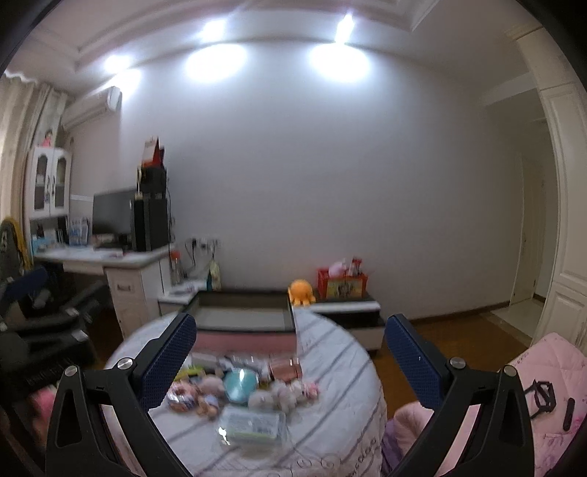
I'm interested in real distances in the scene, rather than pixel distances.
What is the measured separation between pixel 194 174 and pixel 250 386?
157.7cm

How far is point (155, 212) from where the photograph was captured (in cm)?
131.2

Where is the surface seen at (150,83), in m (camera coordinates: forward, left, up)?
(1.333, 1.254, 1.529)

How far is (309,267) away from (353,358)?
125.9cm

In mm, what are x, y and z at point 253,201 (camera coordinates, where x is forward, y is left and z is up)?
(1577, 254, 351)

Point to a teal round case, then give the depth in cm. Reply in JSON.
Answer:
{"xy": [240, 383], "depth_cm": 31.8}

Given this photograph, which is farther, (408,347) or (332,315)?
(332,315)

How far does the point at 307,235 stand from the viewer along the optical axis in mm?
1636

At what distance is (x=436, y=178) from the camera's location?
1597 mm

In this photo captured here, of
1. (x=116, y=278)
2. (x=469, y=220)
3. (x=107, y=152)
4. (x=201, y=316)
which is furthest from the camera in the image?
(x=469, y=220)

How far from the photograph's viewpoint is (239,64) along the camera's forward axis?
1.360 metres

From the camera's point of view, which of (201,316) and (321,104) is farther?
(321,104)

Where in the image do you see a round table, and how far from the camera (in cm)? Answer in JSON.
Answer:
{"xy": [330, 367], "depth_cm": 39.8}

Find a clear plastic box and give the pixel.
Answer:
[253, 428]

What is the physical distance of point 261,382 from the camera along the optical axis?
29.9 centimetres

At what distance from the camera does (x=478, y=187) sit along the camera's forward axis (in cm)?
161.6

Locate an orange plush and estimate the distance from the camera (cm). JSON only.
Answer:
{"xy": [302, 292], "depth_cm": 139.4}

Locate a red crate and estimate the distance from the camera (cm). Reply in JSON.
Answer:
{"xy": [343, 284], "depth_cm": 148.7}

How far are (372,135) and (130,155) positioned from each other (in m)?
2.010

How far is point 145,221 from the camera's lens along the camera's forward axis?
1237 mm

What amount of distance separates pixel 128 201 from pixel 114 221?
0.213 metres

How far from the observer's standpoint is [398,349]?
90 mm
